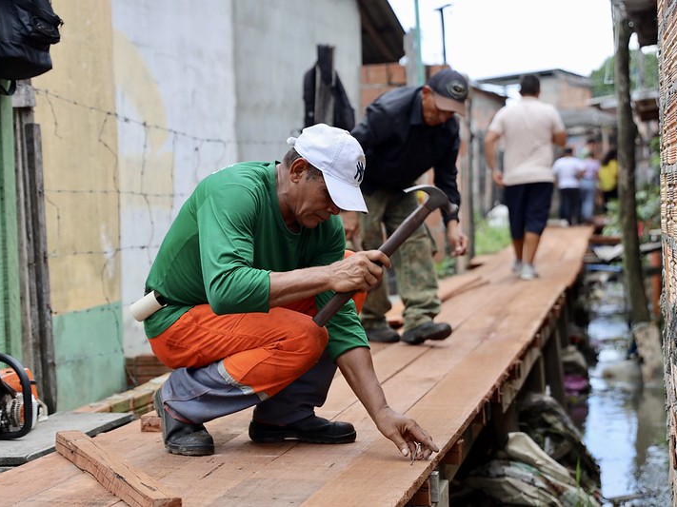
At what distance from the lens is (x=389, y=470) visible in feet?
10.8

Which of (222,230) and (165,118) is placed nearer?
(222,230)

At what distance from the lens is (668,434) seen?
372 cm

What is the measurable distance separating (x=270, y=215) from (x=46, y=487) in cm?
120

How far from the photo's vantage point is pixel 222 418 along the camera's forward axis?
14.1ft

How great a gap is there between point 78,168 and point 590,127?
75.7ft

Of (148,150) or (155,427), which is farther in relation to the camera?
(148,150)

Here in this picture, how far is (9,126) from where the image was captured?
4.69 m

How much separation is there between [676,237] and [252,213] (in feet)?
4.63

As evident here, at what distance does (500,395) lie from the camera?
16.7 feet

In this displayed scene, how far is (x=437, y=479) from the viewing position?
3430mm

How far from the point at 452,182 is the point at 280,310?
2854 mm

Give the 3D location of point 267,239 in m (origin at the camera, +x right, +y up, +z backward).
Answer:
(-0.26, 0.05, -3.50)

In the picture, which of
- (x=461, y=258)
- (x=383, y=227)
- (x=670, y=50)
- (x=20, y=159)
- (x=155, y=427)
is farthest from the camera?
(x=461, y=258)

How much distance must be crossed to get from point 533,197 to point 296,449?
5992 millimetres

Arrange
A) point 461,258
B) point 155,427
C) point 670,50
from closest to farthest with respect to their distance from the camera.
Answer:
point 670,50
point 155,427
point 461,258

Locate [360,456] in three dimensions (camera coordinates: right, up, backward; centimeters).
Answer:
(8, -74, -354)

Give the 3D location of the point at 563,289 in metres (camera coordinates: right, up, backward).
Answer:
(2.04, -0.33, -8.80)

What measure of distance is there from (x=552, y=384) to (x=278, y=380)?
5.52 metres

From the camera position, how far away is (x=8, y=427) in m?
4.05

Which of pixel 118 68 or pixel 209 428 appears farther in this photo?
pixel 118 68

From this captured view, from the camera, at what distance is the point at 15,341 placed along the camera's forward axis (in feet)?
15.5

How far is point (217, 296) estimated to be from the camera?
122 inches
